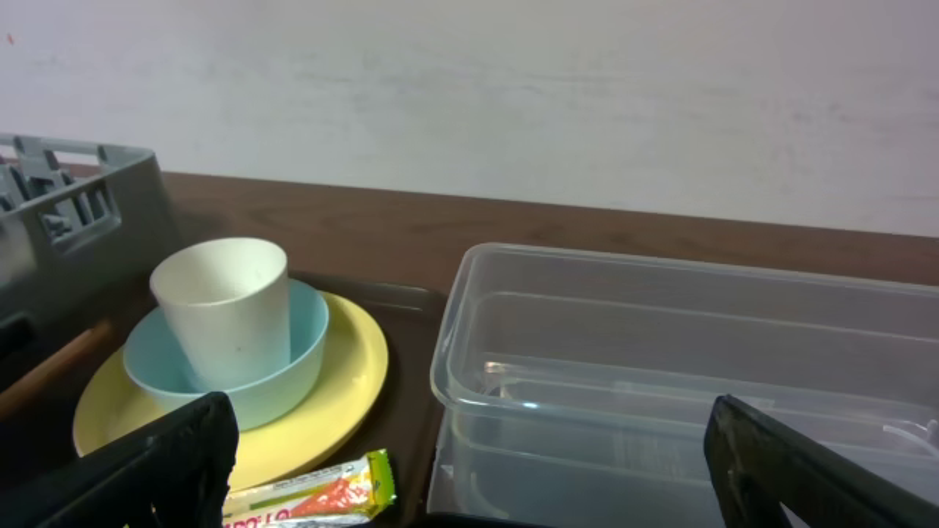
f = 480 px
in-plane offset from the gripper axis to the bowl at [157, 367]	left by 7.4 inches, down by 4.2 inches
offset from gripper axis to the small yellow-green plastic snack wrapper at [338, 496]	left by 2.6 inches, down by 5.4 inches
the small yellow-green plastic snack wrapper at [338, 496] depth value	9.5 inches
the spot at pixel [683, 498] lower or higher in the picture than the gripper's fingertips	lower
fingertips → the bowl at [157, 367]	10.6 inches
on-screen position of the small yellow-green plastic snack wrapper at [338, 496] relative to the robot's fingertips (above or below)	below
